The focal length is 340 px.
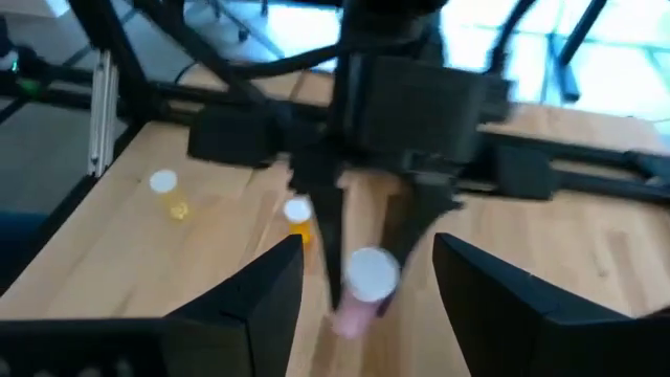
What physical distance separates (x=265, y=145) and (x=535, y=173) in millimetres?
138

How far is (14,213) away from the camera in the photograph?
38.6cm

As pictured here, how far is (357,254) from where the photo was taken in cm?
16.8

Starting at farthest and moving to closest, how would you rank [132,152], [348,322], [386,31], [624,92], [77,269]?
1. [624,92]
2. [132,152]
3. [77,269]
4. [348,322]
5. [386,31]

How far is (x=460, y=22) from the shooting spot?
2.382 meters

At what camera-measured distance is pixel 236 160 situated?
148mm

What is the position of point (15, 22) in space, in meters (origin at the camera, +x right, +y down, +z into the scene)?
(-1.931, -0.979, 1.990)

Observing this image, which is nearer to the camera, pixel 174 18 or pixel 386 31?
pixel 386 31

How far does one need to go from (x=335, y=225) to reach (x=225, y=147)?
2.62 inches

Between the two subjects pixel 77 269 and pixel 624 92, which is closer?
pixel 77 269

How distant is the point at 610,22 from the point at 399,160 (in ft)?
10.996

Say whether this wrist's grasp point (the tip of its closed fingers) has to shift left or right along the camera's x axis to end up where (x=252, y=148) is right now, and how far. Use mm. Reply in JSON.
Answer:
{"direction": "left", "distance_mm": 50}

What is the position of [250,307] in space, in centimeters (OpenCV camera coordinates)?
(-1.7, 2.2, 6.2)

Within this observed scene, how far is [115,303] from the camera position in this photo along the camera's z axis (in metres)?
0.332

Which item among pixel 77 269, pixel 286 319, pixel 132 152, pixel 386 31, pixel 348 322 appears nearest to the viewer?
pixel 286 319

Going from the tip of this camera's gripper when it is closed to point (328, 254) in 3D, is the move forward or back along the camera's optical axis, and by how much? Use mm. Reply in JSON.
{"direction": "forward", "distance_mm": 72}

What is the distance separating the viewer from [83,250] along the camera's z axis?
364mm

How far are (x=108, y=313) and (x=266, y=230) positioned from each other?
0.558ft

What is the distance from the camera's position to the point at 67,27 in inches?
77.41

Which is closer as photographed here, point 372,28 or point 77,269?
point 372,28

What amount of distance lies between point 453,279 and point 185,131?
0.478 metres

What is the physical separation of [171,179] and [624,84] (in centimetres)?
265.2

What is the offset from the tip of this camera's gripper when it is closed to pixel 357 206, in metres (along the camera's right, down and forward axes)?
(0.008, 0.004, 0.305)

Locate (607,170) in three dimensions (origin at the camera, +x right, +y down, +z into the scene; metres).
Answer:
(0.362, -0.025, 0.458)

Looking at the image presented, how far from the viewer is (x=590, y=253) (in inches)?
15.17

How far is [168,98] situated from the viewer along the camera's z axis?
503 mm

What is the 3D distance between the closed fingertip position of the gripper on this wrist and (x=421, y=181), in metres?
0.080
